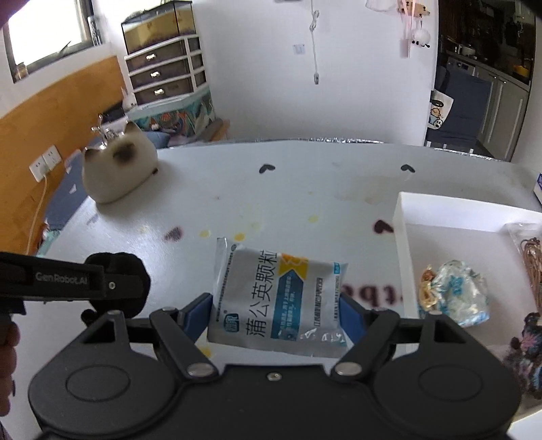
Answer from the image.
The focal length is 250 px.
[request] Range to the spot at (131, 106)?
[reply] approximately 39.6 inches
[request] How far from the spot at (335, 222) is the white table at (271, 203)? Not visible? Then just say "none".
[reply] approximately 3.8 inches
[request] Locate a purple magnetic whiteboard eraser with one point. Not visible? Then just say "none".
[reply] none
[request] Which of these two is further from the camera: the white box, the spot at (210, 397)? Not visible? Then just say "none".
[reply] the white box
